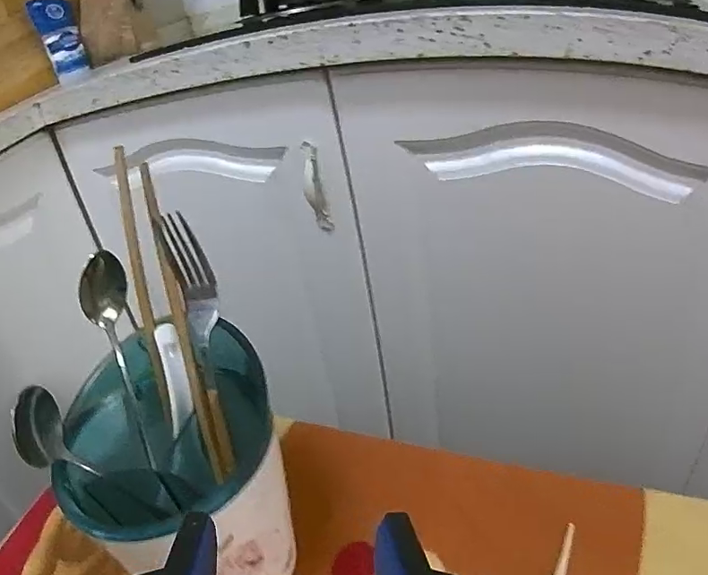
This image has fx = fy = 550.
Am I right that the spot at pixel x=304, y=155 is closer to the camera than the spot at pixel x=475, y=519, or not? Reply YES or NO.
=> NO
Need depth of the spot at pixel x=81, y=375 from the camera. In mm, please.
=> 807 mm
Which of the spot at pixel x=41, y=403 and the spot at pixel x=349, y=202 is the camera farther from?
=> the spot at pixel x=349, y=202
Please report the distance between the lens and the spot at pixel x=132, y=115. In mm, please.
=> 649 mm
